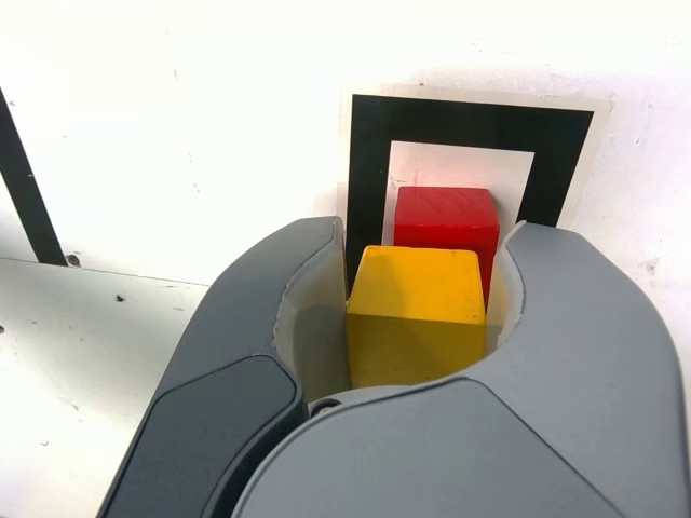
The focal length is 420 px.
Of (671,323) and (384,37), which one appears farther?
(671,323)

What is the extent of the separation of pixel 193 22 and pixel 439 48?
10.2 centimetres

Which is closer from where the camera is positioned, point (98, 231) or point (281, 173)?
point (281, 173)

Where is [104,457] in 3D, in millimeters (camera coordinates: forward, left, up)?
(363, 207, -172)

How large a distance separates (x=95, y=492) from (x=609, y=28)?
0.517 m

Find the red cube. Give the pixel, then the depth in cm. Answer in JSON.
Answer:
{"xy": [445, 221], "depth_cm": 16.3}

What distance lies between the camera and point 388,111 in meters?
0.179

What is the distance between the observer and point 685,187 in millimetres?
176

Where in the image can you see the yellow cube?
[416,313]

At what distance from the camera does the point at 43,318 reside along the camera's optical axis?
283 mm

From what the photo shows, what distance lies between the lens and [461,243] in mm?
162

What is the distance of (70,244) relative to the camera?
0.805ft

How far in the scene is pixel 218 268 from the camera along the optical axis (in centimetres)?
23.7

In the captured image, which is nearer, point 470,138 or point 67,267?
point 470,138

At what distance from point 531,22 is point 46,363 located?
365 millimetres

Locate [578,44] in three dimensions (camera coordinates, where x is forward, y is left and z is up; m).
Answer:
(0.157, -0.089, 0.081)

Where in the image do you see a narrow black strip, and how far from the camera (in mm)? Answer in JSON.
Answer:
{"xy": [24, 183], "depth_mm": 229}

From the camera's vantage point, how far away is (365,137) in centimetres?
18.7

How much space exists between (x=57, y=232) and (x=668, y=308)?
331 millimetres

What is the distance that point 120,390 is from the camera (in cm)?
31.0
